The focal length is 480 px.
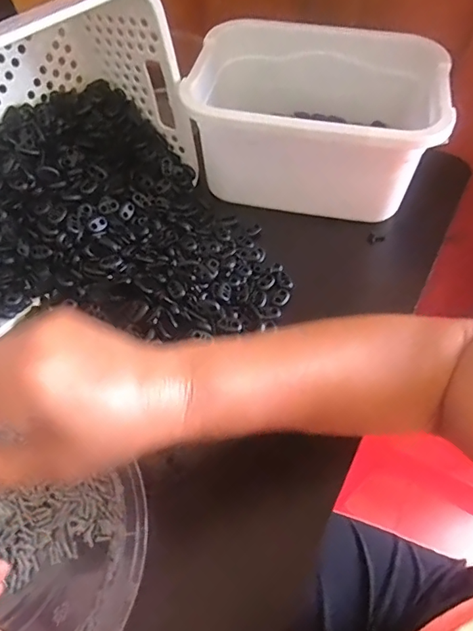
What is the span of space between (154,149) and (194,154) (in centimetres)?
4.5

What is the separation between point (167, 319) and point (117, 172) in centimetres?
18.2

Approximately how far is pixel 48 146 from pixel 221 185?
7.02 inches

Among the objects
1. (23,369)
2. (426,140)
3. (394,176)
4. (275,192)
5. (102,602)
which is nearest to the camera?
(23,369)

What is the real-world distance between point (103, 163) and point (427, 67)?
0.371 meters

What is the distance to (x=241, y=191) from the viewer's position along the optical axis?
52.4 cm

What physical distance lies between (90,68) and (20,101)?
8.8 centimetres

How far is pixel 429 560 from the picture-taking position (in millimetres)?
470

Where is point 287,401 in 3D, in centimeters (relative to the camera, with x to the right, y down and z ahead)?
(3.1, 5.2, 28.9)

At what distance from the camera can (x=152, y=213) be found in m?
0.507

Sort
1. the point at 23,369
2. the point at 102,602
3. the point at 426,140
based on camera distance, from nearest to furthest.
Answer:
1. the point at 23,369
2. the point at 102,602
3. the point at 426,140

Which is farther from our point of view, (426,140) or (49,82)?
(49,82)

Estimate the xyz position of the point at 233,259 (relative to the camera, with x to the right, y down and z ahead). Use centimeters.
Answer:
(-0.3, -5.5, 47.5)

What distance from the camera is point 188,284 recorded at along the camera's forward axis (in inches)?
17.60

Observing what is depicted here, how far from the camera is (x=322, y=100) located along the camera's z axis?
591 mm

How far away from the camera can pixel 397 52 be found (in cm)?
53.5

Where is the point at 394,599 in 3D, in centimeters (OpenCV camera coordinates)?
(14.5, 26.0, 44.0)

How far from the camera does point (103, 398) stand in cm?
23.8

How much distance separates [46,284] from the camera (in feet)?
1.487

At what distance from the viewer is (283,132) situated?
433mm

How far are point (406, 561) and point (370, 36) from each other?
55.6cm

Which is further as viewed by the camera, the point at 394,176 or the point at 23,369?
the point at 394,176
